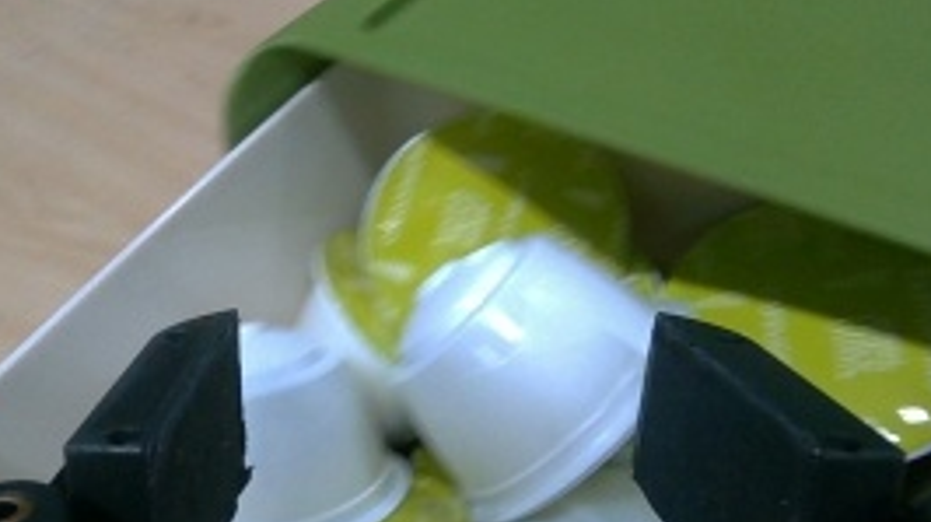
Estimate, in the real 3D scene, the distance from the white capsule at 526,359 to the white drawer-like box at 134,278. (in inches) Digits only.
2.7

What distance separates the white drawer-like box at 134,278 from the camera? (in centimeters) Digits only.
13.5

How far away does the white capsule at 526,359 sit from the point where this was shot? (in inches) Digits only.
4.6

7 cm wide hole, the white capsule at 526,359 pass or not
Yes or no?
yes

